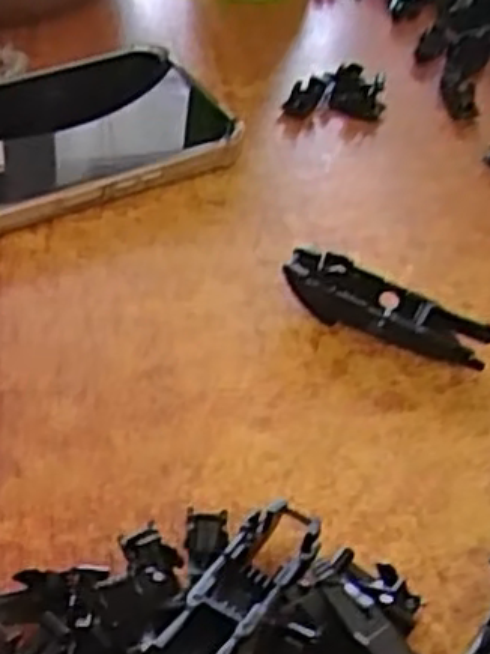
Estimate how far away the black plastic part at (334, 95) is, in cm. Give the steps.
Edges: (281, 105), (385, 108)
Physical size ≈ 4.5 cm
Apparent size = sqrt((385 - 281)^2 + (108 - 105)^2) = 104 px
Focal length ≈ 1000 px
Distance = focal length * physical size / apparent size = 1000 * 4.5 / 104 = 43.3 cm
